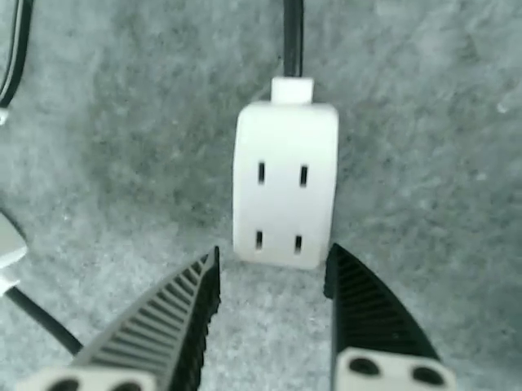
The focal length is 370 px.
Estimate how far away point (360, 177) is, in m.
0.125
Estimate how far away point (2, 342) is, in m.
0.176
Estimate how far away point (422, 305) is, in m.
0.136
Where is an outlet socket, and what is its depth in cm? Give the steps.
Location: (285, 183)
Edges: (276, 265), (293, 78)
Apparent span = √((293 − 276)² + (265 − 78)²) = 188 px
Actual span ≈ 5.9 cm
Depth = focal length × actual span ÷ apparent span = 370 × 5.9 ÷ 188 = 11.6 cm
